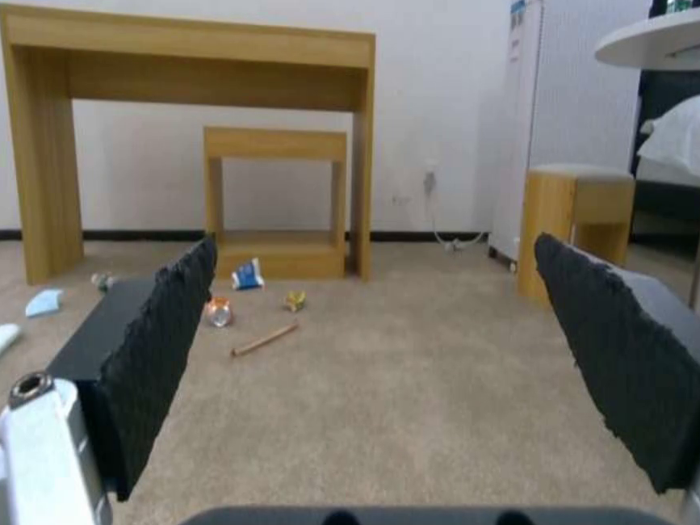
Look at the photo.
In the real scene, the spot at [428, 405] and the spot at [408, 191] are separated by 1.5 m, point to point.
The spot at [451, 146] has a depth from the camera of 2.3 m.
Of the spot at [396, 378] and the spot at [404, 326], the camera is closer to the spot at [396, 378].
